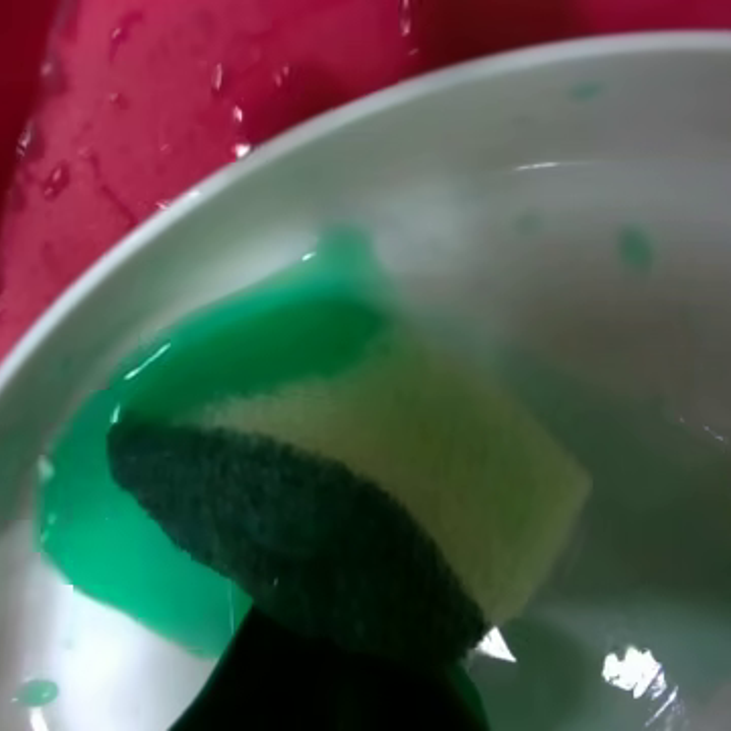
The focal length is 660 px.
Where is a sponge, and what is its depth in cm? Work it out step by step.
Location: (358, 480)
Opposite edges: (250, 593), (433, 347)
Span in pixels = sqrt((433 - 250)**2 + (593 - 347)**2) = 307 px
Real span ~ 3.9 cm
Depth = focal length * real span / span in pixels = 660 * 3.9 / 307 = 8.4 cm
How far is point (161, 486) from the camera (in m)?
0.09
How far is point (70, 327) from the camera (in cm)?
8.0
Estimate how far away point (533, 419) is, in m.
0.09
